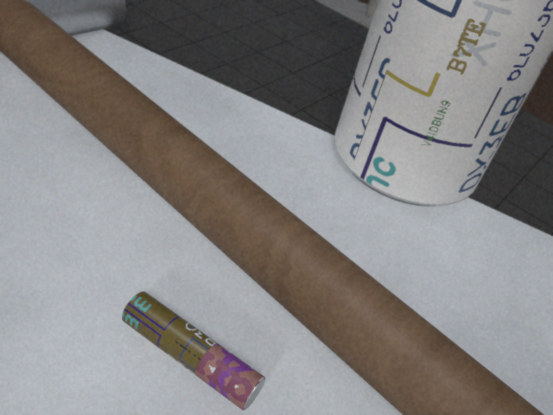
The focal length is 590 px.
Of the surface at [381, 286] and the surface at [387, 118], the more remote from the camera is the surface at [387, 118].
From the lens, the surface at [402, 132] is about 22.3 centimeters away.
Going straight from the surface at [431, 45] to the battery at [193, 349] covers 12.6 centimeters.
Of the battery at [193, 349] and the surface at [398, 0], the more remote from the camera is the surface at [398, 0].
Seen from the camera, of the surface at [537, 91] and the surface at [431, 45] the further one is the surface at [537, 91].
As the crow flies, the surface at [387, 118] to the surface at [549, 60] is 302.1 centimeters.
